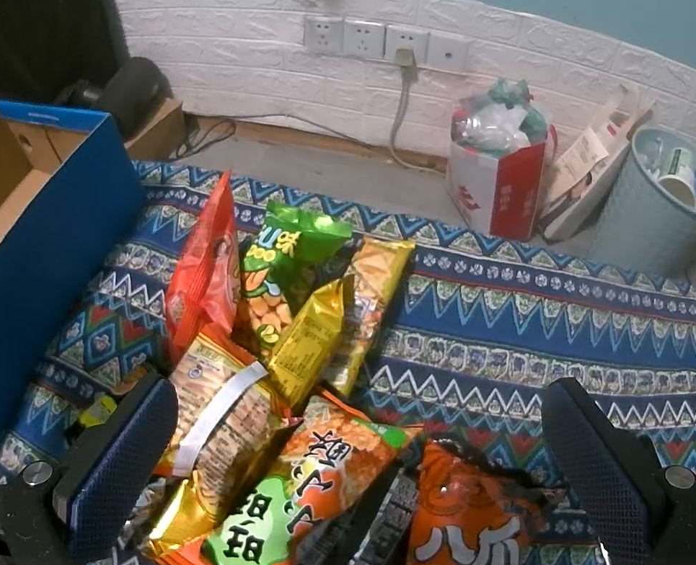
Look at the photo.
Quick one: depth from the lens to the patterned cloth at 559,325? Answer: 13.9 in
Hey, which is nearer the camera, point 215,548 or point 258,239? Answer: point 215,548
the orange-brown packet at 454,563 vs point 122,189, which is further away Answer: point 122,189
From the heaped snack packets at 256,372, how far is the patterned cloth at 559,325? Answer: 10.1 in
